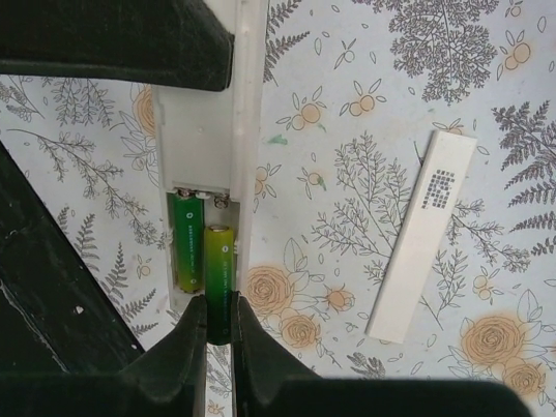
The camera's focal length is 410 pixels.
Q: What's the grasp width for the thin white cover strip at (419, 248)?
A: About 28 millimeters.
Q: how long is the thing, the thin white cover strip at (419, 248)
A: About 150 millimeters.
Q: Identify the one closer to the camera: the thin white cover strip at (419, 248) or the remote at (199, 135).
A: The remote.
